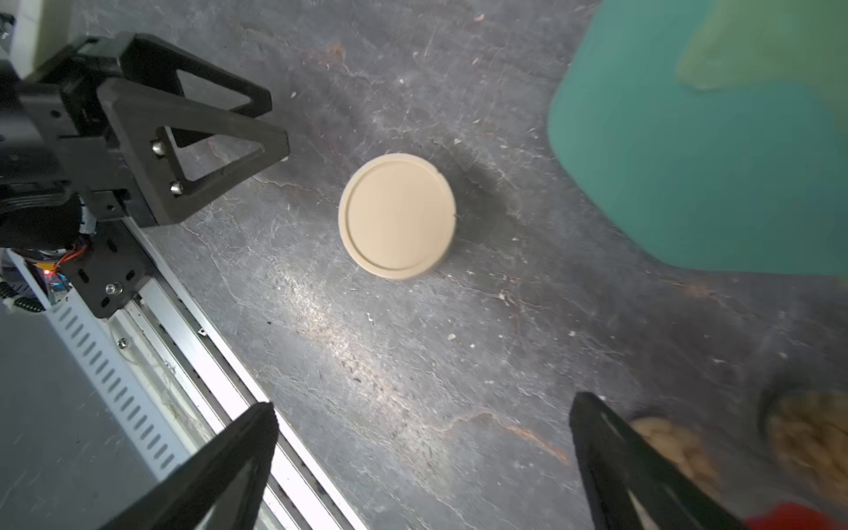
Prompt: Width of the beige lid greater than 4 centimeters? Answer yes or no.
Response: Yes.

